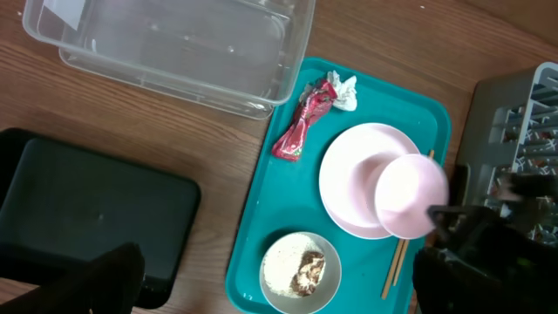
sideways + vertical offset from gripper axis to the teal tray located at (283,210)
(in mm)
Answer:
7 millimeters to the right, 202 millimeters down
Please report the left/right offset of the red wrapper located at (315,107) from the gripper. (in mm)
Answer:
54 millimeters to the right
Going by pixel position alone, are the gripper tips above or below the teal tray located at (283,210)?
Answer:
below
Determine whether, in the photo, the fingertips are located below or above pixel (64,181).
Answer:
below
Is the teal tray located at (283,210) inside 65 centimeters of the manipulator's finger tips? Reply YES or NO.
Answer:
YES
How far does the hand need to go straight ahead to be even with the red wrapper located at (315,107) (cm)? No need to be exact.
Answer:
35 centimeters
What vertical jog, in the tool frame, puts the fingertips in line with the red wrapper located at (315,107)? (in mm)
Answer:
50 millimeters down
